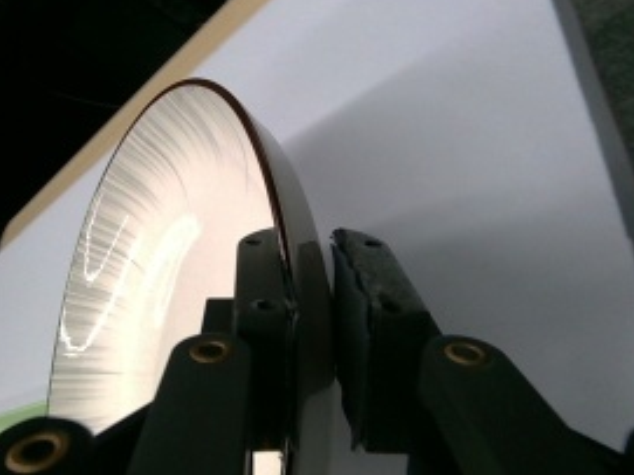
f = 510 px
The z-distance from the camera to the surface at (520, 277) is 15 cm.
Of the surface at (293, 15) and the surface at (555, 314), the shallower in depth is the surface at (555, 314).
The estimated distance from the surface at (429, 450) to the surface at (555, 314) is 8 cm.
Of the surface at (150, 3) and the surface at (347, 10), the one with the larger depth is the surface at (150, 3).
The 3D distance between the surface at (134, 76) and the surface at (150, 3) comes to 24 cm.
